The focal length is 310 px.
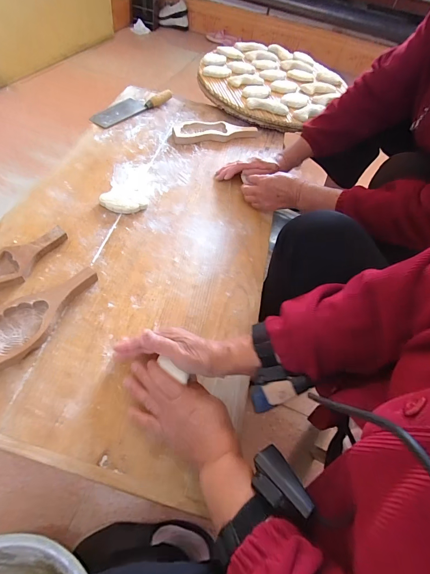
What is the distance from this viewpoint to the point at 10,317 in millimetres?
486

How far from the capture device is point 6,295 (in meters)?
0.512

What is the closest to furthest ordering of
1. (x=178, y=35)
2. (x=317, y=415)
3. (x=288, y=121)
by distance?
(x=317, y=415), (x=288, y=121), (x=178, y=35)

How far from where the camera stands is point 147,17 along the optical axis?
184.9 centimetres

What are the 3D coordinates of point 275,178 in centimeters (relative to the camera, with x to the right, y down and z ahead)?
(12.7, -23.9, 63.6)

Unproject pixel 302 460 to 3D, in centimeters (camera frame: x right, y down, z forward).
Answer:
(17.8, 34.1, 72.7)

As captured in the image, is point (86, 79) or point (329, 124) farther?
point (86, 79)

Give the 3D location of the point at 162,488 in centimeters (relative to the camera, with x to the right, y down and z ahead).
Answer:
(-6.7, 23.9, 43.3)

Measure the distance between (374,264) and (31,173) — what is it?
116.6cm

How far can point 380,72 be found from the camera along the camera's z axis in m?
0.612

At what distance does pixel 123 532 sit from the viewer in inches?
23.88

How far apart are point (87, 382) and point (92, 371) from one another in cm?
1.5

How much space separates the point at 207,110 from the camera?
91.8 cm

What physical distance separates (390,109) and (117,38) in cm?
187.6

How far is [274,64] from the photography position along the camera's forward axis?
104.8 centimetres

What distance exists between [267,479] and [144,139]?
0.774 metres

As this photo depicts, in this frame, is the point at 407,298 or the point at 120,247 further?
the point at 120,247

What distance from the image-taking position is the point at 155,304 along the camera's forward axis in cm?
54.9

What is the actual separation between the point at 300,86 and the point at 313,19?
1366mm

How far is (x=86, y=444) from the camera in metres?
0.438

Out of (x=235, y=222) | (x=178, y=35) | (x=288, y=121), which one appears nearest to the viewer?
(x=235, y=222)

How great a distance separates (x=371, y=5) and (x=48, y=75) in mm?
1878

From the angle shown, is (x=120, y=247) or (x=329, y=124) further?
(x=329, y=124)
